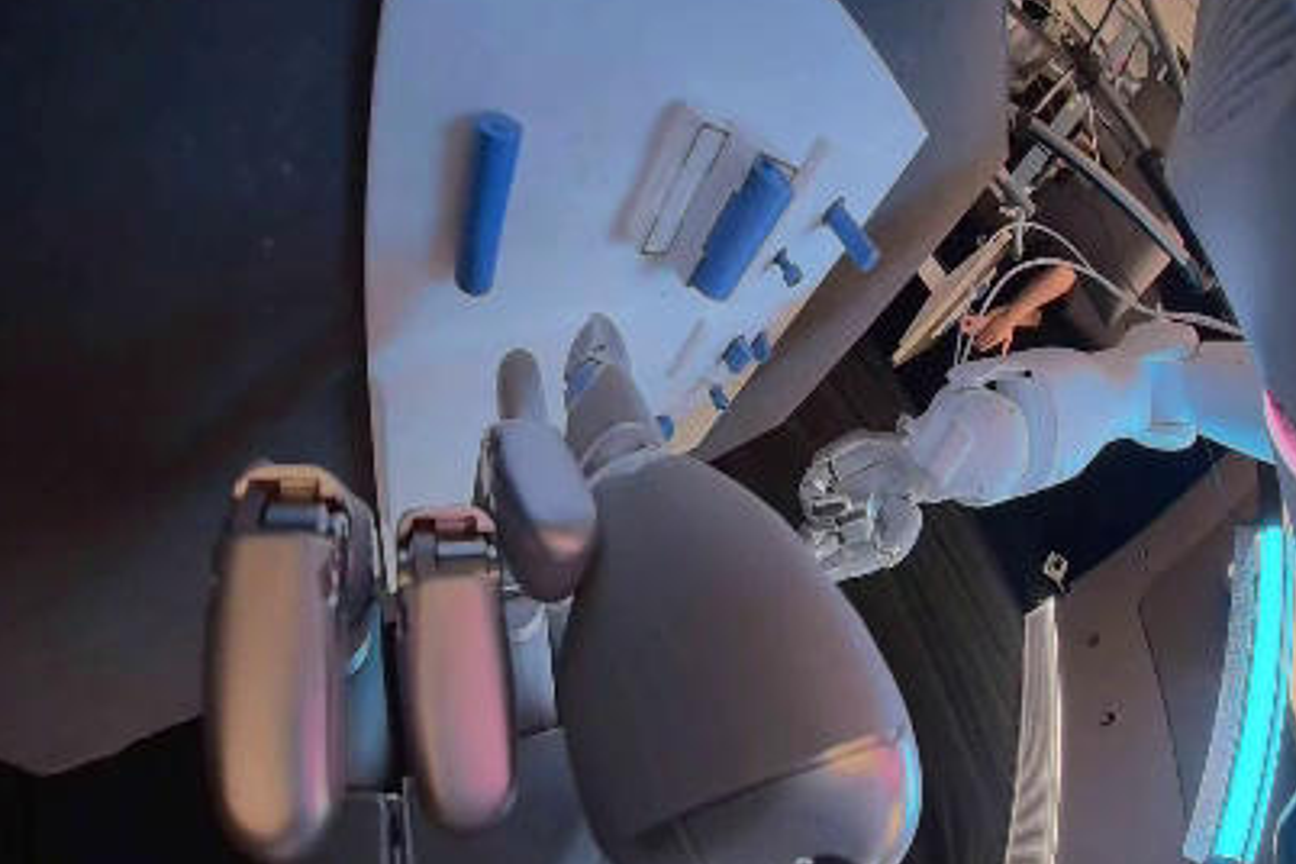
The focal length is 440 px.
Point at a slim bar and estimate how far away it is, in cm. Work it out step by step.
Pixel: (485, 201)
Opposite edges: (477, 295), (498, 113)
Size in the image = sqrt((498 - 477)^2 + (295 - 113)^2) = 183 px
Physical size ≈ 5.0 cm
Depth = focal length * physical size / size in the image = 440 * 5.0 / 183 = 12.0 cm
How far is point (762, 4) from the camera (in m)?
0.127
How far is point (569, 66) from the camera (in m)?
0.114
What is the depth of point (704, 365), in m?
0.355
